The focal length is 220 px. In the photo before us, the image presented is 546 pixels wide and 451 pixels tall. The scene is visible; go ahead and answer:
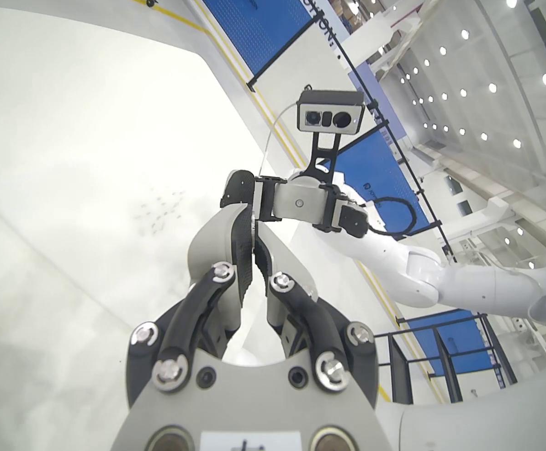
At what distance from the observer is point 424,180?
18.303ft

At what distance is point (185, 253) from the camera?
0.318 m

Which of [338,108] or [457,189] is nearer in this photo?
[338,108]

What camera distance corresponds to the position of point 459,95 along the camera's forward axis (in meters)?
4.637

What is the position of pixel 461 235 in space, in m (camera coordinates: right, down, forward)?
(3.918, 0.215, 4.618)

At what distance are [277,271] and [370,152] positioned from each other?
9.555ft

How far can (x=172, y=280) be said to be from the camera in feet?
0.935

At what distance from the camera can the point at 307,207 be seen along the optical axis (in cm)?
23.6

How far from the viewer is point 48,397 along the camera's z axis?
5.89 inches

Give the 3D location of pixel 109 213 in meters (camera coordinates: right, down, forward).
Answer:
(-0.199, -0.015, 0.248)

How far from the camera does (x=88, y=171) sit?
24.5 centimetres

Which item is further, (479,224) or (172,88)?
(479,224)

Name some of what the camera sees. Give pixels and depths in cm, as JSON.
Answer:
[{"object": "key", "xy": [254, 234], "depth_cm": 12.3}]

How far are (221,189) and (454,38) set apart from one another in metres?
6.231

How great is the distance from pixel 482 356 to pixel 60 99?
180.07 inches

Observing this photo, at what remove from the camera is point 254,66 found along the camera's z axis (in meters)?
2.694

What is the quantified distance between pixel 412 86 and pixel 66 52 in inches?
276.92

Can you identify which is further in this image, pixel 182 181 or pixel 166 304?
pixel 182 181
